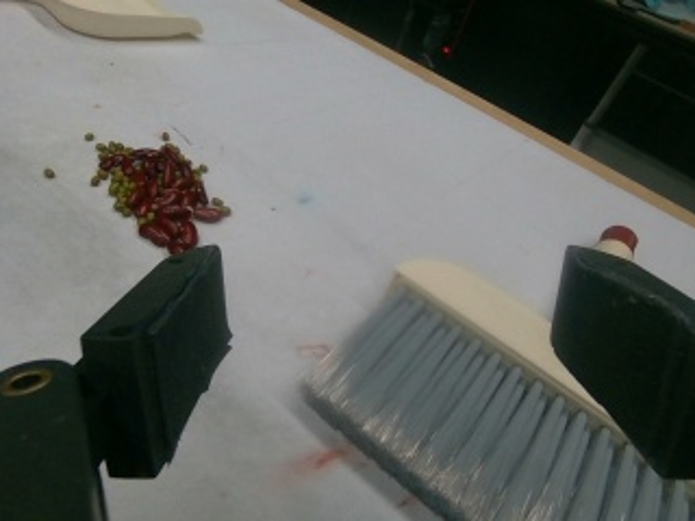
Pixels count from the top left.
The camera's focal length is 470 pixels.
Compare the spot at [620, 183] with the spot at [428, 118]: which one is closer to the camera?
the spot at [428, 118]
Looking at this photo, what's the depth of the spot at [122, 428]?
6.7 centimetres
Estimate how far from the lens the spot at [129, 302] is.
7.4 centimetres
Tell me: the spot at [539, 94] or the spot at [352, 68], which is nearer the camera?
the spot at [352, 68]
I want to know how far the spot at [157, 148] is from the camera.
26.7 centimetres
